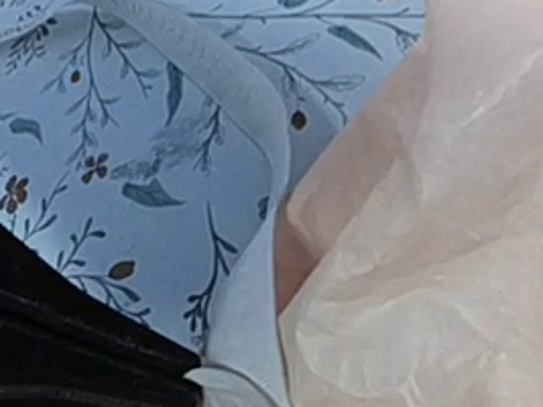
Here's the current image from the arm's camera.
Q1. Estimate the distance from the camera to the point at x=505, y=76. Answer in mm. Number only.
A1. 93

Q2. The point at x=310, y=249 or the point at x=131, y=127: which one is nearer the camera?
A2. point at x=310, y=249

Q3. From this vantage point, how far off is the point at x=328, y=11, in mm? Number only.
A3. 273

Q4. What depth would a depth sensor at the camera report for the point at x=114, y=1, in mm? Number only.
A4. 339

Q5. Compute the depth of the point at x=110, y=29 in camera coordinates. Answer in mm. Number only.
A5. 328

Q6. How far off is the point at x=348, y=145 from whoever took this picture, in mm? Number only.
A6. 176

Q7. How far apart, point to point, are the point at x=110, y=29 and the point at x=114, y=1, in mm? Number only.
A7. 21

Q8. Calculate the distance from the point at x=131, y=127 to the point at x=310, y=249. Answer in mm. Number only.
A8. 155

